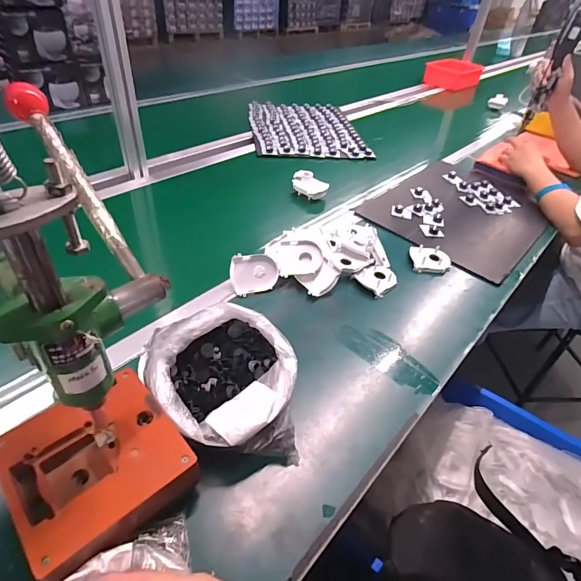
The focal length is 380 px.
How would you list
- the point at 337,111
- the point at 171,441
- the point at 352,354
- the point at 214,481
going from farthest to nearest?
the point at 337,111, the point at 352,354, the point at 214,481, the point at 171,441

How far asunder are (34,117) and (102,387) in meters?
0.254

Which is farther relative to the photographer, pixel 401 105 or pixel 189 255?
pixel 401 105

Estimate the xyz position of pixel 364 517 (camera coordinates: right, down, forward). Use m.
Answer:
(0.121, 0.370, 0.628)

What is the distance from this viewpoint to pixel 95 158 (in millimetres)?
1278

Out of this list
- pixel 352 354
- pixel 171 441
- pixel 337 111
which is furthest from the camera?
pixel 337 111

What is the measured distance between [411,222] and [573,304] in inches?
21.88

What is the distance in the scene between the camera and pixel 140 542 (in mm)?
362

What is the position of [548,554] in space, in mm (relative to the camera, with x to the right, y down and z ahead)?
(383, 392, 571)

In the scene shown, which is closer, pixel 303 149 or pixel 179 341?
pixel 179 341

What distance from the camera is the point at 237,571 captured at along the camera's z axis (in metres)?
0.382

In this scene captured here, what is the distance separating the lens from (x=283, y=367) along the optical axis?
497mm

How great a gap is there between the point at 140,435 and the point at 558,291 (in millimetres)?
1116

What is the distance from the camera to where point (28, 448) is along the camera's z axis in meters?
0.383

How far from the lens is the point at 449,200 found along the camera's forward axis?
3.218 ft

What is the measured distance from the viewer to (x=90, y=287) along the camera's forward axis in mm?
283

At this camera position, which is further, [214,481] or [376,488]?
[376,488]

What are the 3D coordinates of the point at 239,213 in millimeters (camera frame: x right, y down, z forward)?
(-146, -219, 1093)

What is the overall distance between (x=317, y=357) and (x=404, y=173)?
2.346 feet

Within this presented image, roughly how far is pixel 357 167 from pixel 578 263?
635 mm

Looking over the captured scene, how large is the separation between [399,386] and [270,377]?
0.666 feet

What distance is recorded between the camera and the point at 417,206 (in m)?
0.931

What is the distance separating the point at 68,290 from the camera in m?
0.276
